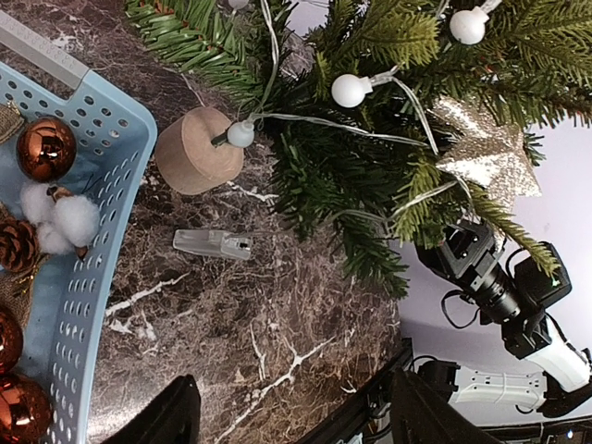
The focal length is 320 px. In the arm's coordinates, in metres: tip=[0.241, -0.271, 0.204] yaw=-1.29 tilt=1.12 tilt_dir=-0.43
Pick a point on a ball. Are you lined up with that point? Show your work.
Ball: pixel (350, 88)
Where the gripper would land if lowered straight down: (94, 344)
Gap right in the picture ~ 0.014 m
Gap up in the picture ~ 0.119 m
Picture right, in the arm's axes = (cos(yaw), sin(yaw)) = (cos(-1.29), sin(-1.29)) = (0.277, -0.961)
Picture up, in the arm's axes = (-sin(yaw), cos(yaw)) = (0.961, 0.277)
Move = gap right * picture right + gap up * picture up = 0.014 * (0.277, -0.961) + 0.119 * (0.961, 0.277) = (0.118, 0.020) m
New position = tip + move = (0.241, -0.271) + (0.118, 0.020) = (0.359, -0.251) m
Length of the move = sqrt(0.118**2 + 0.020**2) = 0.120 m
Lined up (within 0.02 m)? 0.120 >= 0.02, so no
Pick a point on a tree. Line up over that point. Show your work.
Tree: pixel (338, 176)
Where the gripper would land if lowered straight down: (94, 344)
Gap right in the picture ~ 0.054 m
Gap up in the picture ~ 0.100 m
Picture right, in the arm's axes = (cos(yaw), sin(yaw)) = (cos(-1.29), sin(-1.29)) = (0.277, -0.961)
Picture up, in the arm's axes = (-sin(yaw), cos(yaw)) = (0.961, 0.277)
Move = gap right * picture right + gap up * picture up = 0.054 * (0.277, -0.961) + 0.100 * (0.961, 0.277) = (0.111, -0.024) m
New position = tip + move = (0.241, -0.271) + (0.111, -0.024) = (0.352, -0.295) m
Length of the move = sqrt(0.111**2 + (-0.024)**2) = 0.114 m
Already lined up (within 0.02 m)? 0.114 >= 0.02, so no
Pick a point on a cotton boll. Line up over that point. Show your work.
Cotton boll: pixel (77, 215)
Where the gripper would land if lowered straight down: (94, 344)
Gap right in the picture ~ -0.042 m
Gap up in the picture ~ 0.079 m
Picture right, in the arm's axes = (cos(yaw), sin(yaw)) = (cos(-1.29), sin(-1.29)) = (0.277, -0.961)
Picture up, in the arm's axes = (-sin(yaw), cos(yaw)) = (0.961, 0.277)
Move = gap right * picture right + gap up * picture up = -0.042 * (0.277, -0.961) + 0.079 * (0.961, 0.277) = (0.064, 0.062) m
New position = tip + move = (0.241, -0.271) + (0.064, 0.062) = (0.305, -0.209) m
Length of the move = sqrt(0.064**2 + 0.062**2) = 0.089 m
Already lined up (within 0.02 m)? 0.089 >= 0.02, so no
